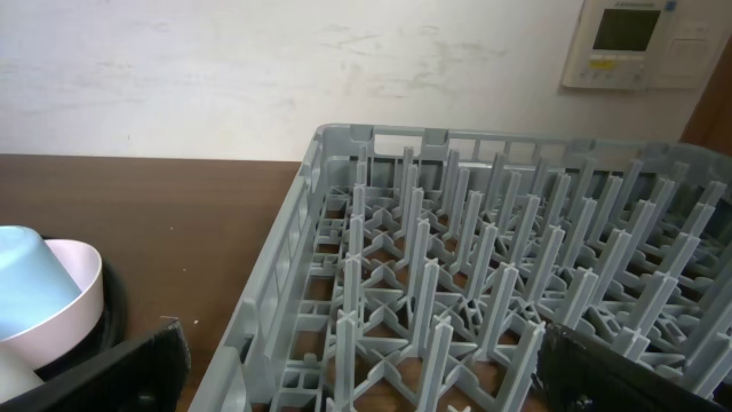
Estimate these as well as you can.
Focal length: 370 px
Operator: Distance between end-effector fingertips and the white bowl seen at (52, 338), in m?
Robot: approx. 0.286 metres
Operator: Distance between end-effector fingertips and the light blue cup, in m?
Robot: approx. 0.285 metres
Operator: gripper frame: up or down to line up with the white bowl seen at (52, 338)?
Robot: down
